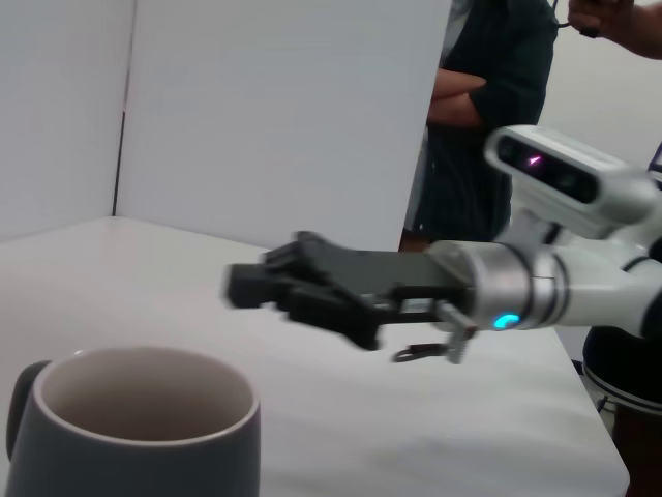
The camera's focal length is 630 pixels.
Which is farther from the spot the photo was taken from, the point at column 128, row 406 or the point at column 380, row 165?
The point at column 380, row 165.
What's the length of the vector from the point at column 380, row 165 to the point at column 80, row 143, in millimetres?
366 mm.
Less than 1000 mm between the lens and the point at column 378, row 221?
Yes.
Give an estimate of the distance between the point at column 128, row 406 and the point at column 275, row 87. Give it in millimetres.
597 mm.
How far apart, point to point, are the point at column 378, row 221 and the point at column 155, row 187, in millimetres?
307 mm.
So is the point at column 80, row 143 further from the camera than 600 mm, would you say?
Yes.
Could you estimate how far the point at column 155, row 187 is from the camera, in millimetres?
862 mm.
